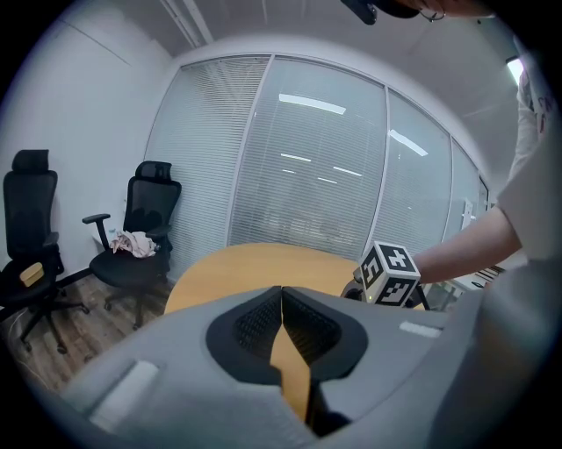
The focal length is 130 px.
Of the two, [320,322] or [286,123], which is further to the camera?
[286,123]

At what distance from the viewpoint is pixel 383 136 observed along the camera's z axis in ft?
2.76

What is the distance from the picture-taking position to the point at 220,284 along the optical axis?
0.36 meters

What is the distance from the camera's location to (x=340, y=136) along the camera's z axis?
2.853ft

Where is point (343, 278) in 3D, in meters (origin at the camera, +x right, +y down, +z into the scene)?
(0.293, 0.266, 0.556)

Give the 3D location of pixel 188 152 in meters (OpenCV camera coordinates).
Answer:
(-0.792, -0.597, 0.923)

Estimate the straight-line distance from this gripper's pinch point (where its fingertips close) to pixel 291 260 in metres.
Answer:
0.57

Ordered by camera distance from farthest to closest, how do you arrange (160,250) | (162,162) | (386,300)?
1. (162,162)
2. (160,250)
3. (386,300)

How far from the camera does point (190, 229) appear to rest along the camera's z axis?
1027 millimetres

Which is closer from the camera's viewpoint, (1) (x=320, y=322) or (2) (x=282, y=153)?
(1) (x=320, y=322)

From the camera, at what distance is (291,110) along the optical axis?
0.85m

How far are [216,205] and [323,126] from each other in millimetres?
1039

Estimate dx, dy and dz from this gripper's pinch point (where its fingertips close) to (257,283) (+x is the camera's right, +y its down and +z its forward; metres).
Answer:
(-0.085, 0.153, 0.302)

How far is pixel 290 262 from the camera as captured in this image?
0.63 meters

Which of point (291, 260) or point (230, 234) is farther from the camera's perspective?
point (230, 234)

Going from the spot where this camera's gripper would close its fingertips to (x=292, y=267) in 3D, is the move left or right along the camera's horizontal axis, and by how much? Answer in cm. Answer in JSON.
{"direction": "right", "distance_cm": 4.7}

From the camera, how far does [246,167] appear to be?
93.8cm

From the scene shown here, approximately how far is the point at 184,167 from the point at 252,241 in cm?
87.1

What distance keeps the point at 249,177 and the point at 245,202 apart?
187 mm

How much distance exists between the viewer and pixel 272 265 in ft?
1.85

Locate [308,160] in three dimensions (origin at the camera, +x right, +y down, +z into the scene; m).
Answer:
(0.203, -0.453, 0.910)

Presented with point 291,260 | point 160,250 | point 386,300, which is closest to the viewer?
point 386,300

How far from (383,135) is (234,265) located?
4.695 ft

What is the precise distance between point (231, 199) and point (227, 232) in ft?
0.86

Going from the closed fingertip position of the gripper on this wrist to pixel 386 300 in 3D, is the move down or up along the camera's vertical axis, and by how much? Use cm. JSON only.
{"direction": "down", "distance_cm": 6.0}

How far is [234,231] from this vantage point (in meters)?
1.01

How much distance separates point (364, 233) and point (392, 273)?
991 millimetres
